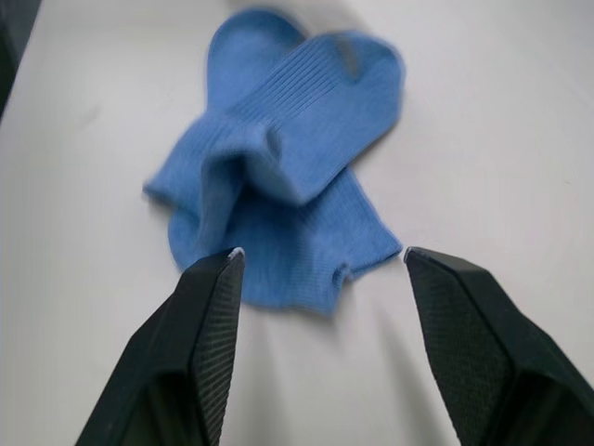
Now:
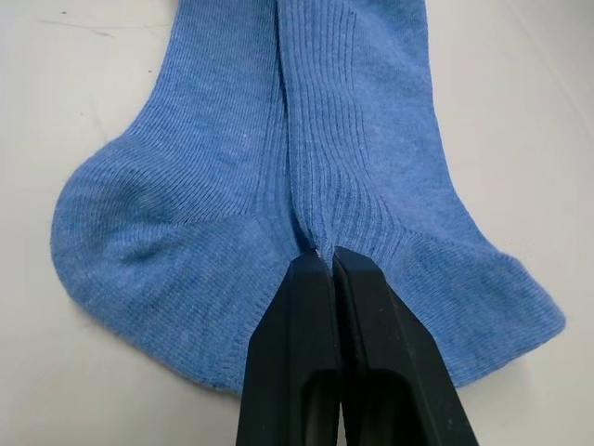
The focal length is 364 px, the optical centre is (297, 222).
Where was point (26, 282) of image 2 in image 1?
[159, 246]
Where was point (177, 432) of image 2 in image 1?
[244, 322]
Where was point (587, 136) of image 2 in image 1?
[592, 115]
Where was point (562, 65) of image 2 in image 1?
[565, 59]
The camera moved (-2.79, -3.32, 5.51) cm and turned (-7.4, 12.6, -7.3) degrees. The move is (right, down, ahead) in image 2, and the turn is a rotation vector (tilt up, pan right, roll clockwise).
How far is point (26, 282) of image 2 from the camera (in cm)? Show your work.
Match in image 1: (159, 246)
Lens distortion: small
With the camera's turn undone = (159, 246) rotated by (7.4, -12.6, 7.3) degrees = (58, 173)
Parallax in y = 173 − 282 = -109 px
Pixels from centre = 173 − 222 = -49 px
Depth = (focal length × move down − pixels from centre × move ahead) ÷ parallax = (364 × (-3.32) − (-49) × 5.51) ÷ (-109) = (-1208.48 − (-269.99)) ÷ (-109) = -938.49 ÷ (-109) = 8.6 cm
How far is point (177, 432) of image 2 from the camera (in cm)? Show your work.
Match in image 1: (244, 322)
Lens distortion: small
With the camera's turn undone = (244, 322) rotated by (7.4, -12.6, 7.3) degrees = (151, 264)
Parallax in y = 264 − 432 = -168 px
Pixels from centre = 264 − 222 = 42 px
Depth = (focal length × move down − pixels from centre × move ahead) ÷ parallax = (364 × (-3.32) − 42 × 5.51) ÷ (-168) = (-1208.48 − 231.42) ÷ (-168) = -1439.9 ÷ (-168) = 8.6 cm
